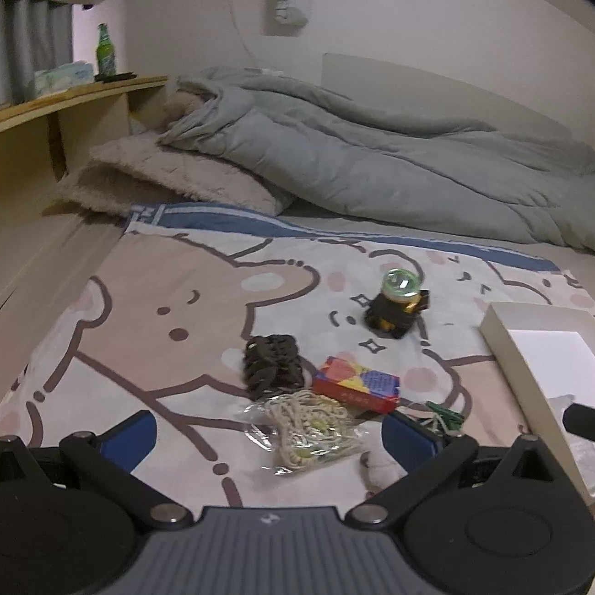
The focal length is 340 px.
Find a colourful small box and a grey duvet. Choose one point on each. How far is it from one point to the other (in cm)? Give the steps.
Colourful small box: at (344, 381), depth ≈ 34.6 cm
Grey duvet: at (435, 174), depth ≈ 70.8 cm
Difference in the image plane ≈ 55.7 cm
Depth difference = 70.8 - 34.6 = 36.2 cm
Straight-line distance = √(difference in the image plane² + depth difference²) = √(55.7² + 36.2²) = 66.4 cm
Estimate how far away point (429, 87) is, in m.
0.903
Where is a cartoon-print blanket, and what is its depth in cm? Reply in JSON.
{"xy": [156, 333], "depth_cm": 41.2}
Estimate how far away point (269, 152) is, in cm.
62.9
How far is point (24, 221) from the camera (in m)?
0.649
